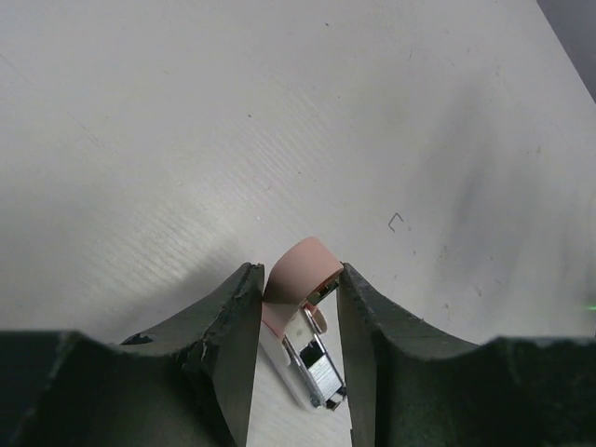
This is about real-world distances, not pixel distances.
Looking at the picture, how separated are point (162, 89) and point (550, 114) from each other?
43.0 centimetres

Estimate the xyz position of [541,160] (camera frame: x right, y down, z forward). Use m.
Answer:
(0.255, -0.070, 0.380)

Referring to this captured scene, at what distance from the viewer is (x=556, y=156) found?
0.401m

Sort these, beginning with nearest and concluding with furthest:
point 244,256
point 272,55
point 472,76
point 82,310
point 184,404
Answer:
point 184,404
point 82,310
point 244,256
point 272,55
point 472,76

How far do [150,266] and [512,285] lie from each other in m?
0.292

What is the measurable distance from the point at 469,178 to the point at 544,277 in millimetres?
131

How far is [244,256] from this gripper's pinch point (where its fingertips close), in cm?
4.4

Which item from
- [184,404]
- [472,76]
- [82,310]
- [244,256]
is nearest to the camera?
[184,404]

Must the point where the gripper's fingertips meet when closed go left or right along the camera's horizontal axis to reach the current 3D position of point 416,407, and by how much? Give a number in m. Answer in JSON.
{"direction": "right", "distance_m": 0.018}

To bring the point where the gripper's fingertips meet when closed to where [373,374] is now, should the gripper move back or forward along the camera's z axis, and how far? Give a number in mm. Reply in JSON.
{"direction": "back", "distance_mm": 78}

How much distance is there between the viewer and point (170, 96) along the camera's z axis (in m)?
0.177

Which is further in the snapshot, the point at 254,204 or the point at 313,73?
the point at 313,73

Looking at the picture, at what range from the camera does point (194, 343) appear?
0.227ft

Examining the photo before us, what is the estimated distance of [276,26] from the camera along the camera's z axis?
220 millimetres

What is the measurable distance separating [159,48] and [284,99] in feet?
0.233

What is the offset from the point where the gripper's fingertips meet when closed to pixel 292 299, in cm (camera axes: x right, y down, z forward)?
(-0.2, 0.9, -1.1)

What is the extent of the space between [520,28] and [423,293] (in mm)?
353

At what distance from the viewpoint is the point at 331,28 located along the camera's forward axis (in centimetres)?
24.5

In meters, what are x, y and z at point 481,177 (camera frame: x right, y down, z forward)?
(0.158, -0.043, 0.312)

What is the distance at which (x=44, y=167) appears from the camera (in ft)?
0.474

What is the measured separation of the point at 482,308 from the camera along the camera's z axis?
282mm

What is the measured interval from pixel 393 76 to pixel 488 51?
158 mm

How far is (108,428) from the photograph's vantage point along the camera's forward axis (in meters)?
0.040

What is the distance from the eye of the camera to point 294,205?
0.673 ft

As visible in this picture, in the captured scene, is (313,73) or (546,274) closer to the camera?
(313,73)

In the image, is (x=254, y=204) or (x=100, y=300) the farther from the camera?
(x=254, y=204)

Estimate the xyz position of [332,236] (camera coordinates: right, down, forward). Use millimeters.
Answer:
(20, 5, 215)
